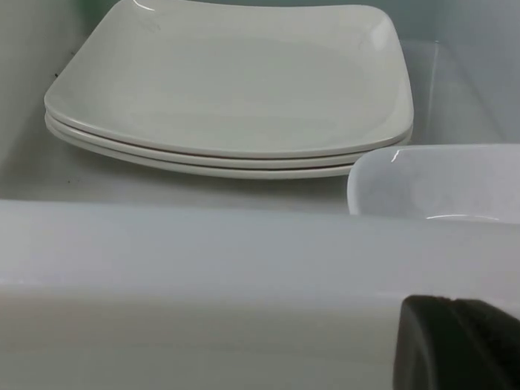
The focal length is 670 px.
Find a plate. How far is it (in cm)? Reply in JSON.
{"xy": [221, 81], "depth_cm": 49.9}
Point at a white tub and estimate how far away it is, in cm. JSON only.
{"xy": [145, 296], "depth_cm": 14.0}
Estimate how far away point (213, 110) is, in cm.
46.5
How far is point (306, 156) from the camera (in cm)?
38.1
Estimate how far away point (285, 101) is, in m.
0.473
